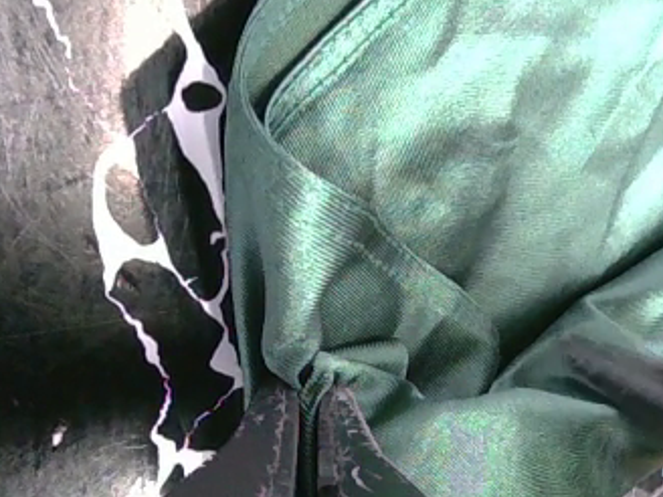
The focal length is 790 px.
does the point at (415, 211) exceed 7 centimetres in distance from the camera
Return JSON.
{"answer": true}

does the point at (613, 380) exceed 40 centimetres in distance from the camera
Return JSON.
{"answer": false}

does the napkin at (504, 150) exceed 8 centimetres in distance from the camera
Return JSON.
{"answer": true}

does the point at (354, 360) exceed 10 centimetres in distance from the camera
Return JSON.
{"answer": true}

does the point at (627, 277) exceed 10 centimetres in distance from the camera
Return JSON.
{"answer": true}

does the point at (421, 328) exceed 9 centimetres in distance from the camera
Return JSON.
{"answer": true}

